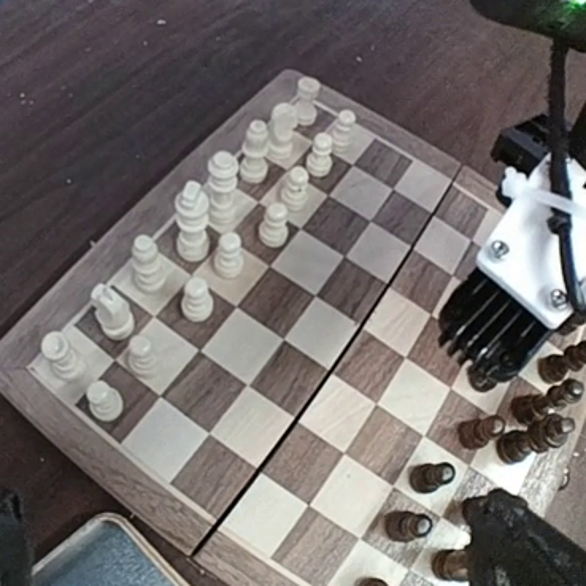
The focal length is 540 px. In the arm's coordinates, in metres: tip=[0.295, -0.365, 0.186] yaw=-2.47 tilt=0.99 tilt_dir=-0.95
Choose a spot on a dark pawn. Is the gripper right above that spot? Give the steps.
Dark pawn: pixel (429, 477)
Spot straight below the gripper: (227, 541)
Error right in the image: about 0.091 m
Error up in the image: about 0.025 m
Image right, in the arm's axes = (cos(yaw), sin(yaw)) = (cos(-2.47), sin(-2.47)) = (-0.783, -0.622)
Image up, in the arm's axes = (-sin(yaw), cos(yaw)) = (0.622, -0.783)
Move = error right * image right + error up * image up = 0.091 * (-0.783, -0.622) + 0.025 * (0.622, -0.783) = (-0.056, -0.076) m
Goal = tip + move = (0.295, -0.365) + (-0.056, -0.076) = (0.239, -0.441) m
Length of the move = sqrt((-0.056)^2 + (-0.076)^2) = 0.094 m
Lined up (within 0.02 m)? 0.094 >= 0.02, so no
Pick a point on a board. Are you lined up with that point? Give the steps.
Board: pixel (299, 400)
Spot straight below the gripper: (227, 541)
Error right in the image: about 0.034 m
Error up in the image: about 0.068 m
Image right, in the arm's axes = (cos(yaw), sin(yaw)) = (cos(-2.47), sin(-2.47)) = (-0.783, -0.622)
Image up, in the arm's axes = (-sin(yaw), cos(yaw)) = (0.622, -0.783)
Move = error right * image right + error up * image up = 0.034 * (-0.783, -0.622) + 0.068 * (0.622, -0.783) = (0.016, -0.074) m
Goal = tip + move = (0.295, -0.365) + (0.016, -0.074) = (0.311, -0.439) m
Length of the move = sqrt(0.016^2 + (-0.074)^2) = 0.076 m
Lined up (within 0.02 m)? 0.076 >= 0.02, so no
